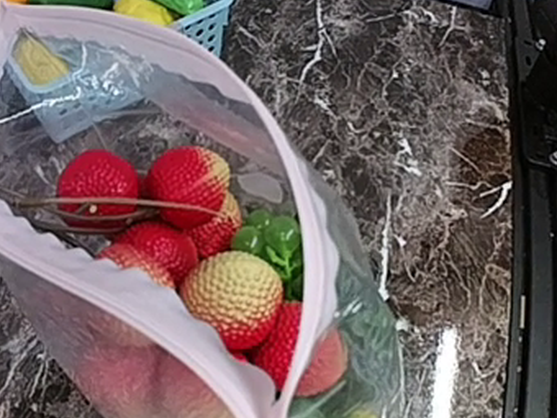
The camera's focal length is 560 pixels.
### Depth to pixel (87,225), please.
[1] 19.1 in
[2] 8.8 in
2

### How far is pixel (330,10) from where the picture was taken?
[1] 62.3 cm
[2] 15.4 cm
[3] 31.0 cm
1

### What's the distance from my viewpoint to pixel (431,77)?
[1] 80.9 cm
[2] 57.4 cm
2

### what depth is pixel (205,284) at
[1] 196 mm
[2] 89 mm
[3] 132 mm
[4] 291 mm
1

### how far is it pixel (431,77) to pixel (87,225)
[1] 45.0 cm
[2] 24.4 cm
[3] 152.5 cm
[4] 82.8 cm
1

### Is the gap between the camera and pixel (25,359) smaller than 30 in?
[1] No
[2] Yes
2

